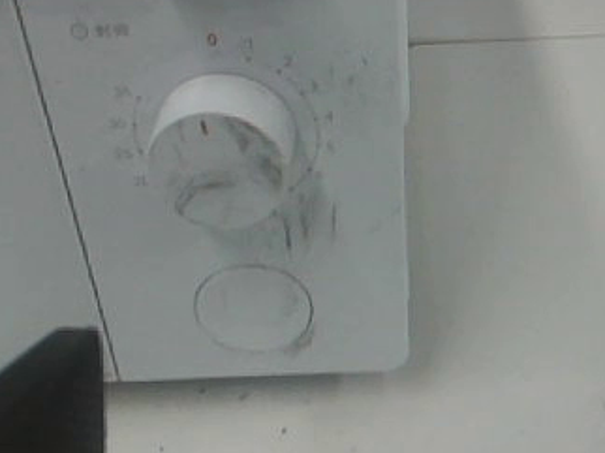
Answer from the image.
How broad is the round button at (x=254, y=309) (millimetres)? About 35 millimetres
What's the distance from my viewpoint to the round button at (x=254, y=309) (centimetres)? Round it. About 29 centimetres
